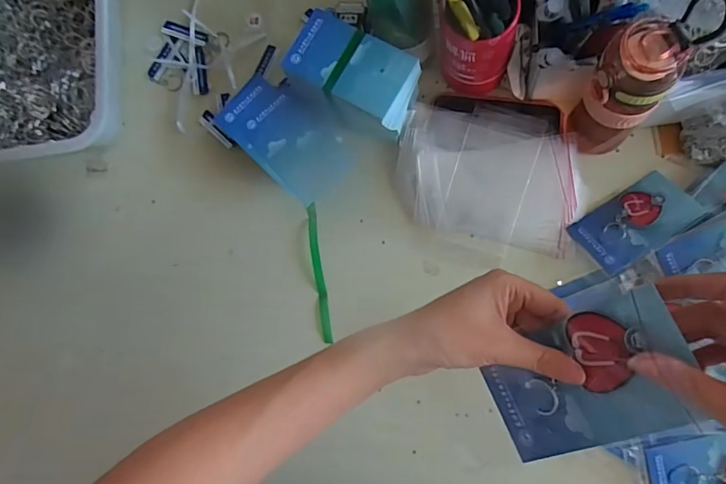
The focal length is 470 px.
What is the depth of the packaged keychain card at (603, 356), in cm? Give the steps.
Edge pixels: (502, 419), (684, 337)
Real size ≈ 12.8 cm
Size in the image = √((684 − 502)² + (419 − 337)²) = 200 px
Depth = focal length × real size / size in the image = 470 × 12.8 / 200 = 30.1 cm
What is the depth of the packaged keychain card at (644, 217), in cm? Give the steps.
Edge pixels: (587, 253), (684, 190)
Real size ≈ 13.8 cm
Size in the image = √((684 − 587)² + (253 − 190)²) = 116 px
Depth = focal length × real size / size in the image = 470 × 13.8 / 116 = 55.9 cm
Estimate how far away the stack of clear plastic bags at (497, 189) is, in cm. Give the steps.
Edge pixels: (398, 156), (577, 196)
Real size ≈ 22.9 cm
Size in the image = √((577 − 398)² + (196 − 156)²) = 183 px
Depth = focal length × real size / size in the image = 470 × 22.9 / 183 = 58.8 cm
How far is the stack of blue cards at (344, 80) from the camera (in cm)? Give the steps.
Edge pixels: (293, 41), (410, 103)
Real size ≈ 15.8 cm
Size in the image = √((410 − 293)² + (103 − 41)²) = 132 px
Depth = focal length × real size / size in the image = 470 × 15.8 / 132 = 56.3 cm
